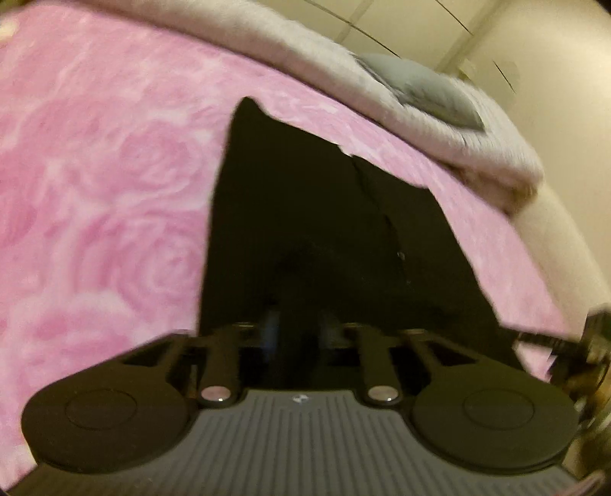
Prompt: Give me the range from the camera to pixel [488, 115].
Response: 0.856 m

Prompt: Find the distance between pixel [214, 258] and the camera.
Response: 0.187 m

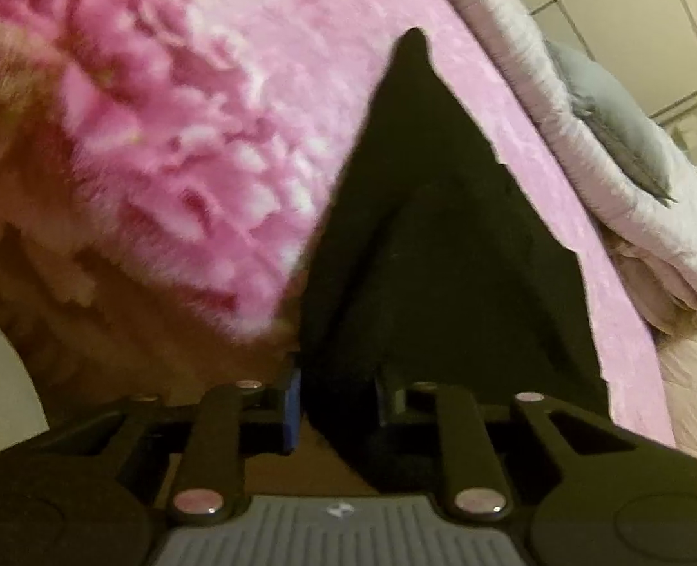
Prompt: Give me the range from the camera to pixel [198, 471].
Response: 0.069 m

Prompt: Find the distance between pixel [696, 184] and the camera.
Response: 1.247 m

